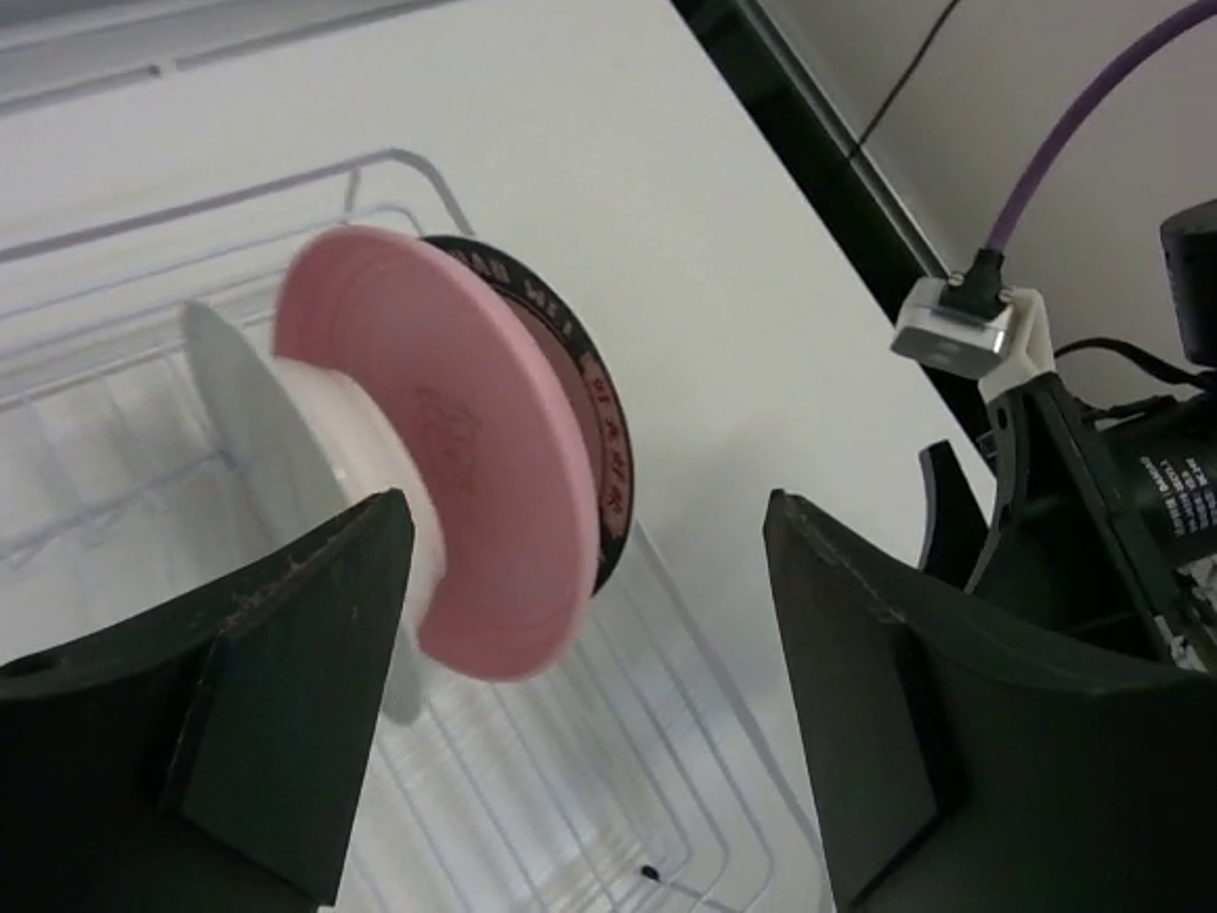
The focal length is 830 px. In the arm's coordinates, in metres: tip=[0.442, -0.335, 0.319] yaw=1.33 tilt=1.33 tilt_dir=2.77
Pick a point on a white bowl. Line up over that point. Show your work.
White bowl: pixel (307, 435)
Spot straight below the gripper: (315, 684)
Offset right in the image ≈ -0.036 m
Offset up in the image ≈ 0.061 m
Image right, in the arm's axes = (cos(yaw), sin(yaw)) = (cos(1.33), sin(1.33)) = (0.238, 0.971)
Image up, in the arm's axes = (-sin(yaw), cos(yaw)) = (-0.971, 0.238)
Move = offset right × image right + offset up × image up = -0.036 × (0.238, 0.971) + 0.061 × (-0.971, 0.238) = (-0.068, -0.020) m
Target = tip + move = (0.442, -0.335) + (-0.068, -0.020) = (0.374, -0.355) m
Distance to move = √((-0.068)² + (-0.020)²) = 0.071 m
Lined up already (within 0.02 m)? 0.071 ≥ 0.02, so no
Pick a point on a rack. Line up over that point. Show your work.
Rack: pixel (615, 781)
Spot straight below the gripper: (315, 684)
Offset right in the image ≈ 0.166 m
Offset up in the image ≈ -0.044 m
Image right, in the arm's axes = (cos(yaw), sin(yaw)) = (cos(1.33), sin(1.33)) = (0.238, 0.971)
Image up, in the arm's axes = (-sin(yaw), cos(yaw)) = (-0.971, 0.238)
Move = offset right × image right + offset up × image up = 0.166 × (0.238, 0.971) + (-0.044) × (-0.971, 0.238) = (0.082, 0.151) m
Target = tip + move = (0.442, -0.335) + (0.082, 0.151) = (0.524, -0.184) m
Distance to move = √(0.082² + 0.151²) = 0.172 m
Lined up already (within 0.02 m)? 0.172 ≥ 0.02, so no
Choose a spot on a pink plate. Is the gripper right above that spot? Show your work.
Pink plate: pixel (376, 305)
Spot straight below the gripper: (315, 684)
Offset right in the image ≈ -0.014 m (as if seen from straight overhead; perspective puts the point's pixel right of the landing spot)
Offset up in the image ≈ 0.137 m
Image right, in the arm's axes = (cos(yaw), sin(yaw)) = (cos(1.33), sin(1.33)) = (0.238, 0.971)
Image up, in the arm's axes = (-sin(yaw), cos(yaw)) = (-0.971, 0.238)
Move = offset right × image right + offset up × image up = -0.014 × (0.238, 0.971) + 0.137 × (-0.971, 0.238) = (-0.136, 0.019) m
Target = tip + move = (0.442, -0.335) + (-0.136, 0.019) = (0.306, -0.316) m
Distance to move = √((-0.136)² + 0.019²) = 0.137 m
Lined up (within 0.02 m)? 0.137 ≥ 0.02, so no
